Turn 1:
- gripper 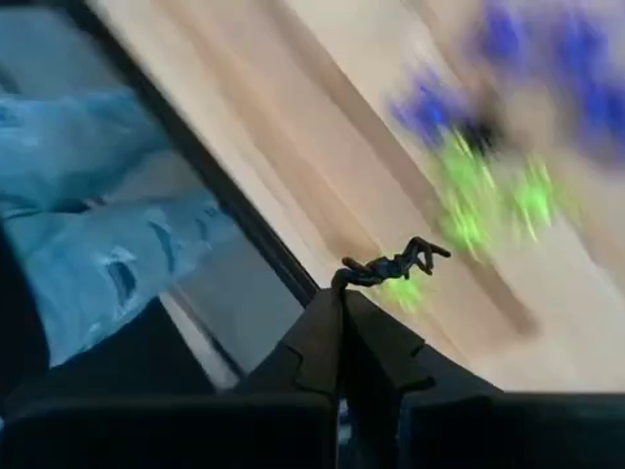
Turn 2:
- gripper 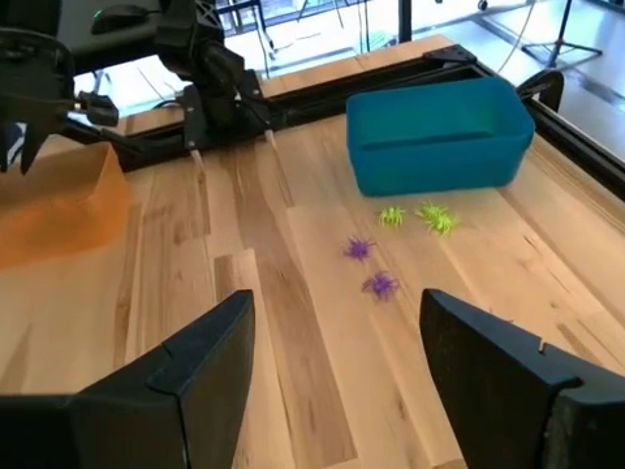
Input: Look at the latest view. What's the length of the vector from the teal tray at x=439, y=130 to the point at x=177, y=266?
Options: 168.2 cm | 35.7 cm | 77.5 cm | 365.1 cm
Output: 35.7 cm
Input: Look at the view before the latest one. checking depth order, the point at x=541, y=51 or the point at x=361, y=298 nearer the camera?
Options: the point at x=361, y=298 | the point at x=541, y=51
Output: the point at x=361, y=298
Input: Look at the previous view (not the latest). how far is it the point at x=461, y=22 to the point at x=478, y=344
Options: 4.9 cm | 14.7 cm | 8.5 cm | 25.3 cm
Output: 14.7 cm
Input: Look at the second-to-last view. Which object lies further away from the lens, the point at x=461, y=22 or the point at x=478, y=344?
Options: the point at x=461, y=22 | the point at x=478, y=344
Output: the point at x=478, y=344
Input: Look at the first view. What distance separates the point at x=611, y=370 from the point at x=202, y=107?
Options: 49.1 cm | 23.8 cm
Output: 23.8 cm
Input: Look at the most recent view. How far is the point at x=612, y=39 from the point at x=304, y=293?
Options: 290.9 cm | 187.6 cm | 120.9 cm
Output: 290.9 cm
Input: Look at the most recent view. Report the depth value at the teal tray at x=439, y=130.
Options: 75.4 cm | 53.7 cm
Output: 53.7 cm
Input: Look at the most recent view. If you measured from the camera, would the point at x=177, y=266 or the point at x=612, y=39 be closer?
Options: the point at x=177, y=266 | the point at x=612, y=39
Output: the point at x=177, y=266
